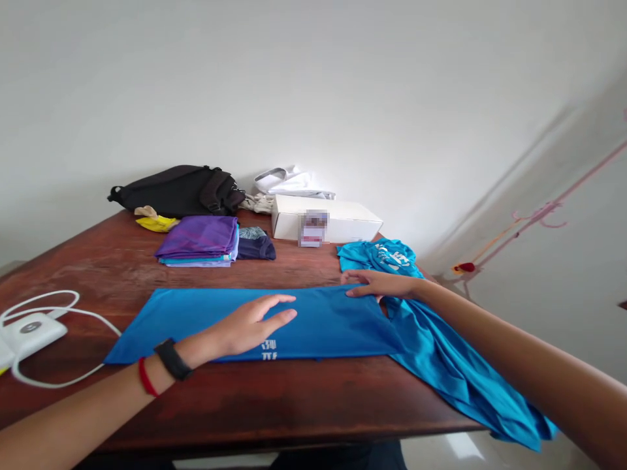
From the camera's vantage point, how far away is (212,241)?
0.476 metres

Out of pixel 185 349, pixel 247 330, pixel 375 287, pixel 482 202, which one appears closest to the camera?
pixel 185 349

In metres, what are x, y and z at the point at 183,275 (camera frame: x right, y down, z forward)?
(-0.298, 0.123, 0.420)

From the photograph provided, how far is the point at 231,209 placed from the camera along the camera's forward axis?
2.065 ft

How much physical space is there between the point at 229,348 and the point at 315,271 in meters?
0.328

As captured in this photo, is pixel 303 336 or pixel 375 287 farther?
pixel 375 287

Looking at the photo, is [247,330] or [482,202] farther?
[482,202]

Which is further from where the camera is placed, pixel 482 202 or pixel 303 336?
pixel 482 202

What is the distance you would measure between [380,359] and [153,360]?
0.340 metres

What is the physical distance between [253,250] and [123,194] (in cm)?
52.5

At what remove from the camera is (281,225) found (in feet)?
2.039

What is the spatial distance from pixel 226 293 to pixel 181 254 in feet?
0.525

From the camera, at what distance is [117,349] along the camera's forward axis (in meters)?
0.246

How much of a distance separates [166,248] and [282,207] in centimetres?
35.3

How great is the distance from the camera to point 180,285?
1.286ft

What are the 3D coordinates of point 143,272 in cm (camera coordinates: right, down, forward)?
(-38.6, 11.2, 40.2)

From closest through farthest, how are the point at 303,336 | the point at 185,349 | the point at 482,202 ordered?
the point at 185,349, the point at 303,336, the point at 482,202

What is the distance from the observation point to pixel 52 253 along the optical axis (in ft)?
1.275

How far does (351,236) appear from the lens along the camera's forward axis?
0.694 metres

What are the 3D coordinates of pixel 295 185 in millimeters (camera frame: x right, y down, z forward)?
(-86, -306, 941)

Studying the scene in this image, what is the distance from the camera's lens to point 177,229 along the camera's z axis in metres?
0.484

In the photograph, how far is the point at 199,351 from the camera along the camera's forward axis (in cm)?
21.8

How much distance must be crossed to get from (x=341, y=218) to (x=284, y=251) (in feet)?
0.741
